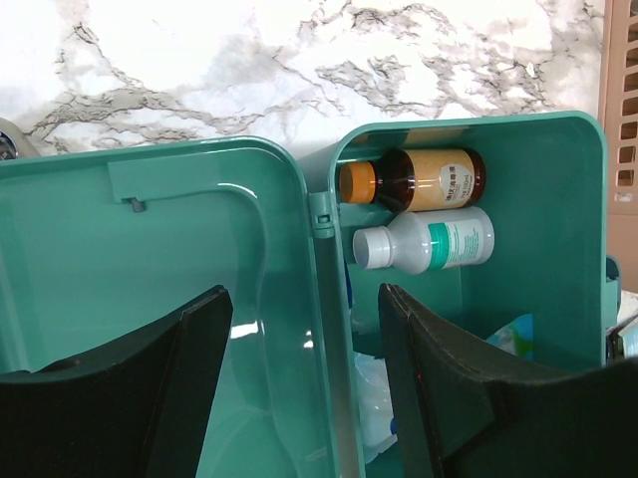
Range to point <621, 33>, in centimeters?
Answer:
33.8cm.
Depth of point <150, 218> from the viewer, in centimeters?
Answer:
18.1cm.
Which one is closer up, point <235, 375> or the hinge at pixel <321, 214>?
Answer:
The hinge at pixel <321, 214>.
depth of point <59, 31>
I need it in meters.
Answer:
0.230m.
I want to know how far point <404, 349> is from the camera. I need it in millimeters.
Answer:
107mm.
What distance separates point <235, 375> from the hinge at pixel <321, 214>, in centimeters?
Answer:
9.2cm.
